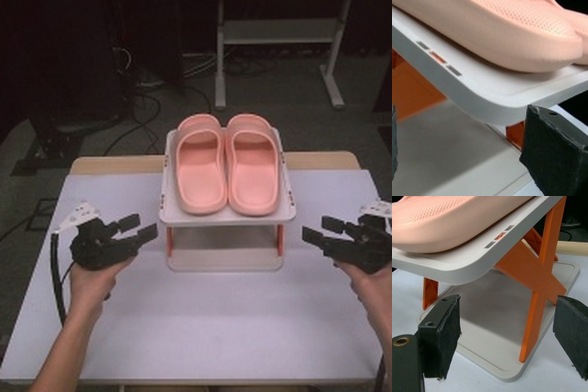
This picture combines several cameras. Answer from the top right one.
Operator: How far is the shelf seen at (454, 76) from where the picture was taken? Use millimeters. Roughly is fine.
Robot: approximately 126 millimetres
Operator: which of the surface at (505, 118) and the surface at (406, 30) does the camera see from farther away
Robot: the surface at (406, 30)
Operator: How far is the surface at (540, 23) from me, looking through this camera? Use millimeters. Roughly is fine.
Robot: approximately 159 millimetres
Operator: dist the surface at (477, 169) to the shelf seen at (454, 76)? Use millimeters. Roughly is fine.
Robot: approximately 218 millimetres
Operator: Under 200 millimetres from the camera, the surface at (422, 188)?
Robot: no
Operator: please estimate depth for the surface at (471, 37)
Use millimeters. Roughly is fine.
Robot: approximately 157 millimetres
